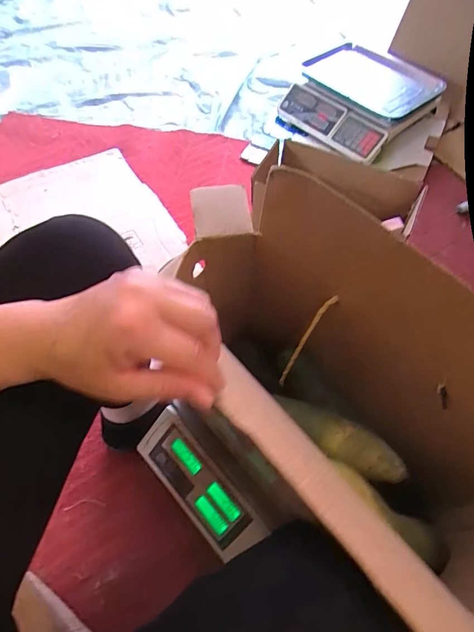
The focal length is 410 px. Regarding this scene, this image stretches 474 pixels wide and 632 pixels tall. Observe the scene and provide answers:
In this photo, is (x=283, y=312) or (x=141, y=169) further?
(x=141, y=169)

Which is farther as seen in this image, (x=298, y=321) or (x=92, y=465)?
(x=92, y=465)

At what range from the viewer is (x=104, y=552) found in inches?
23.56

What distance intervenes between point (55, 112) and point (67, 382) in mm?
1249

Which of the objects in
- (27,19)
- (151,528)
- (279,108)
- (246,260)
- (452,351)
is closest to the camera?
(452,351)

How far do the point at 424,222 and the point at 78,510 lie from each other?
0.931 m

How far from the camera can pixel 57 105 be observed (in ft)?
3.992

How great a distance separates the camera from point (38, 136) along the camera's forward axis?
3.651 feet

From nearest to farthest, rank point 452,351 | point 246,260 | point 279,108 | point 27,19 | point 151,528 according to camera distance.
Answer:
point 452,351, point 246,260, point 151,528, point 279,108, point 27,19

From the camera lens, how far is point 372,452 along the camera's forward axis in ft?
1.444

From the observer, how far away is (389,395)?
45.4 centimetres

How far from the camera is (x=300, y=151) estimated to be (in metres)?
0.732

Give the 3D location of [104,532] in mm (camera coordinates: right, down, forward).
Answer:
(-200, 326, 613)

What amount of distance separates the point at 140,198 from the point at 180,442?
63.7cm

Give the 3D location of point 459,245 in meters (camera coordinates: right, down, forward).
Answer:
(0.533, -0.169, 0.976)

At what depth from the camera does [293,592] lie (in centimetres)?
25.0

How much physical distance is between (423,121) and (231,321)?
1010 mm

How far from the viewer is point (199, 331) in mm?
240

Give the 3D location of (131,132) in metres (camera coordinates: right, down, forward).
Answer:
(-0.295, -0.513, 1.138)

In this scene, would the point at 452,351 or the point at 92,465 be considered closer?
the point at 452,351

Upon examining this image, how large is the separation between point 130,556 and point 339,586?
1.489 ft

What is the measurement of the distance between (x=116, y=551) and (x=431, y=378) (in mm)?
508

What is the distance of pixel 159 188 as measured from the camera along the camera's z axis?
102.2cm
